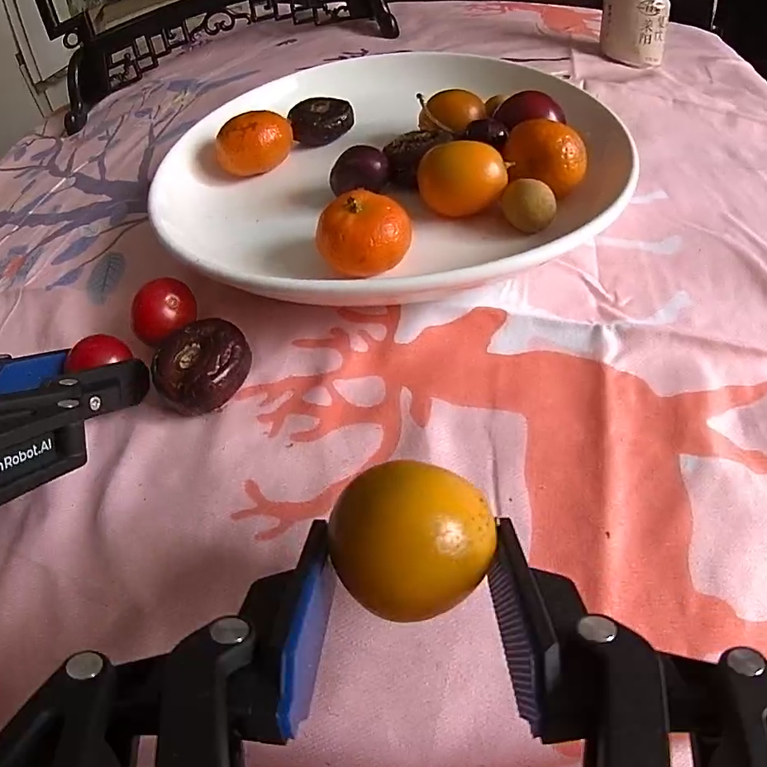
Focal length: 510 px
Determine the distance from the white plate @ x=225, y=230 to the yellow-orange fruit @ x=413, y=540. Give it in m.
approximately 0.204 meters
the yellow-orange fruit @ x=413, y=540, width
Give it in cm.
approximately 3.5 centimeters
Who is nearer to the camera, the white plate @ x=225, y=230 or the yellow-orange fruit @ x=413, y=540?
the yellow-orange fruit
